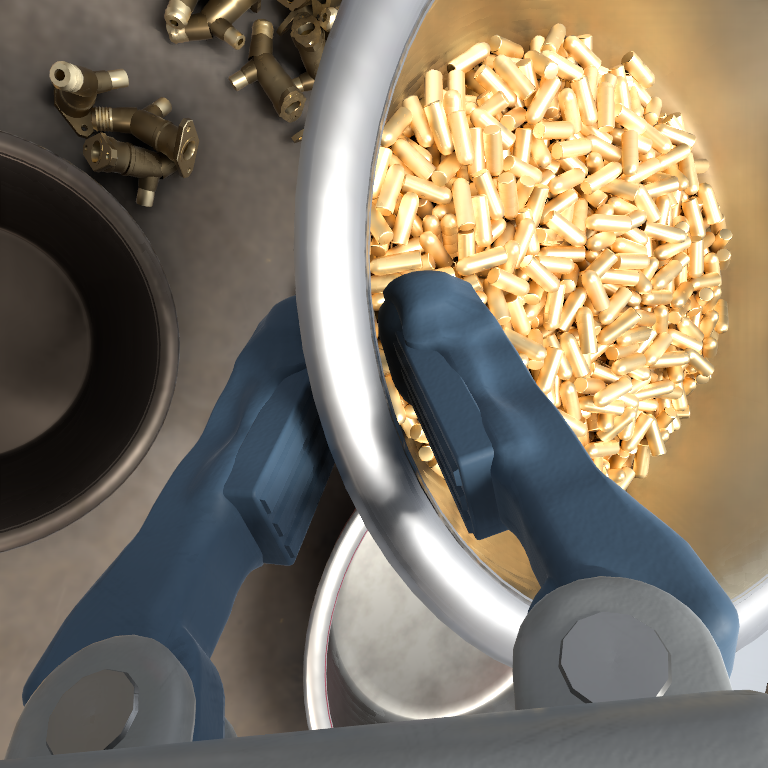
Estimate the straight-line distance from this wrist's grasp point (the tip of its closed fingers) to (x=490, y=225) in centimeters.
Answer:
3.3

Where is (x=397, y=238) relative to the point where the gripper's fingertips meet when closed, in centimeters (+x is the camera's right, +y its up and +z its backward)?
(0.4, 1.9, -1.0)

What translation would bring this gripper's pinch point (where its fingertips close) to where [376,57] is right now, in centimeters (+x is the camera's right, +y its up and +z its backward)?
(0.1, 3.4, 3.0)

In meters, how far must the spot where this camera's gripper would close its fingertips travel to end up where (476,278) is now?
0.024

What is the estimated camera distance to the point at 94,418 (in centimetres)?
31.0

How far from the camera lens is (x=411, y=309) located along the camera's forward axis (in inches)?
4.15

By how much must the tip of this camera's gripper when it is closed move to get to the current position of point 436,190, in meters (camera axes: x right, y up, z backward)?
(0.011, 0.027, -0.009)

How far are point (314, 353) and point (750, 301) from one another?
0.132 m

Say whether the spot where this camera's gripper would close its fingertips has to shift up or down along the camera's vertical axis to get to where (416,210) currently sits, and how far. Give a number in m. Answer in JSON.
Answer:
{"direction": "up", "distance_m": 0.024}

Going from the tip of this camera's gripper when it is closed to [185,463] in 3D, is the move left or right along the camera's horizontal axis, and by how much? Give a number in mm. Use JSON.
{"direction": "left", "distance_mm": 26}

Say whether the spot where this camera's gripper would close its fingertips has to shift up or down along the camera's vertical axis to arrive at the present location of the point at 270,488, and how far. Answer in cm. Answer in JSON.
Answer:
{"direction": "down", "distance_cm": 2.2}

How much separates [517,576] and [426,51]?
0.094 m

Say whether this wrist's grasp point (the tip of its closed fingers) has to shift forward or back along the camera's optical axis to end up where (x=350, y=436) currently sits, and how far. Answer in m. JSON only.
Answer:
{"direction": "back", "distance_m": 0.027}

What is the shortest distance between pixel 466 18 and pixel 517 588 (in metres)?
0.101

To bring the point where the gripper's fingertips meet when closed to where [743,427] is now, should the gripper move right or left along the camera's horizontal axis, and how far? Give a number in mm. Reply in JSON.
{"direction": "right", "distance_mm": 87}

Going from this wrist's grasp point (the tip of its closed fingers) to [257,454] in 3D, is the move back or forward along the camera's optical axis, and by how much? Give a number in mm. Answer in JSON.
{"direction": "back", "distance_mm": 28}

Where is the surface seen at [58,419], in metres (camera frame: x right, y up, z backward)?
(-0.145, -0.016, -0.318)

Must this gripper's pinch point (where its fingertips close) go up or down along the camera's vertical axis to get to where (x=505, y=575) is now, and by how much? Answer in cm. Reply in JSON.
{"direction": "down", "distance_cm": 4.1}

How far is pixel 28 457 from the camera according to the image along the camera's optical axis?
30.8 cm

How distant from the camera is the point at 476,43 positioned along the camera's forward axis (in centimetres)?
14.2
